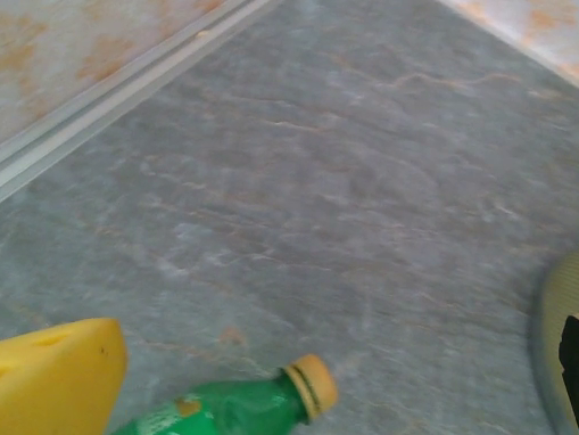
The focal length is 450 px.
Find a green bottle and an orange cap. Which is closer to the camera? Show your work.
Green bottle: pixel (221, 412), depth: about 20.6 cm
Orange cap: pixel (309, 375), depth: about 23.5 cm
Depths: 20.6 < 23.5
Closer to the camera: green bottle
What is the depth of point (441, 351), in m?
0.302
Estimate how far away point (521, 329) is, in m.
0.324
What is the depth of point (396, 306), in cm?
31.1
